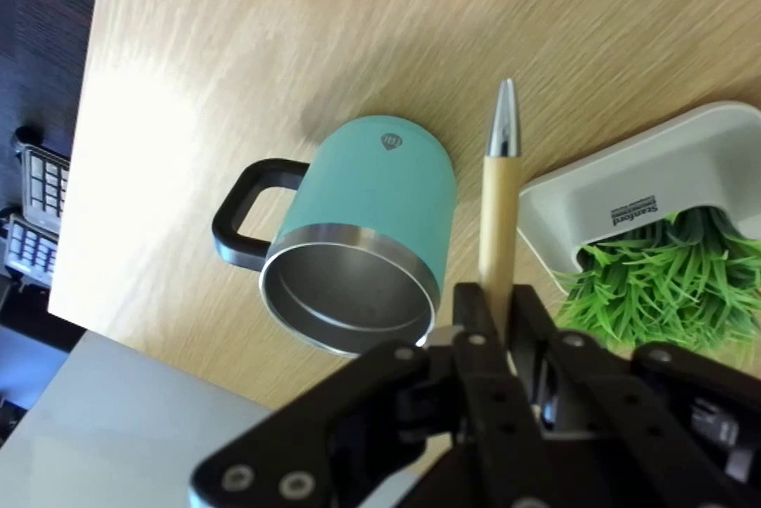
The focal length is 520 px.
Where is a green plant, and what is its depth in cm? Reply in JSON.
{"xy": [687, 282], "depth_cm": 26.4}
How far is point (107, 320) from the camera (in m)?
0.520
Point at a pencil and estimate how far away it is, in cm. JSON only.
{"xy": [497, 233], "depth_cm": 16.0}
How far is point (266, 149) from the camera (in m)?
0.333
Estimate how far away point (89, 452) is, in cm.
63.4
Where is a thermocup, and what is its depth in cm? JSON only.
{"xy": [384, 184], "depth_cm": 25.6}
